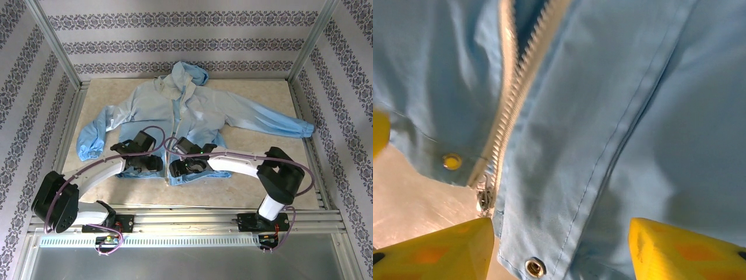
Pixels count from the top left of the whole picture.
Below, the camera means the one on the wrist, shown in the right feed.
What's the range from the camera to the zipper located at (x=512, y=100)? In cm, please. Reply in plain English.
The depth is 12.0 centimeters.
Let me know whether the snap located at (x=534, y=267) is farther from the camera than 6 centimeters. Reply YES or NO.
YES
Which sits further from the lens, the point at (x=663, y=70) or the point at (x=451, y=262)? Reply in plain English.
The point at (x=663, y=70) is further away.
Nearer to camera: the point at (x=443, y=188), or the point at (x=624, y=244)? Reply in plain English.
The point at (x=624, y=244) sits closer.
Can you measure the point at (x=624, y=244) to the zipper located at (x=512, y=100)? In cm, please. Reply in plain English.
About 9.1 centimeters apart.
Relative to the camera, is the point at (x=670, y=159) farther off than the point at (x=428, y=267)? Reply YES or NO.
YES
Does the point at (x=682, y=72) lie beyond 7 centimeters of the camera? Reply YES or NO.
YES
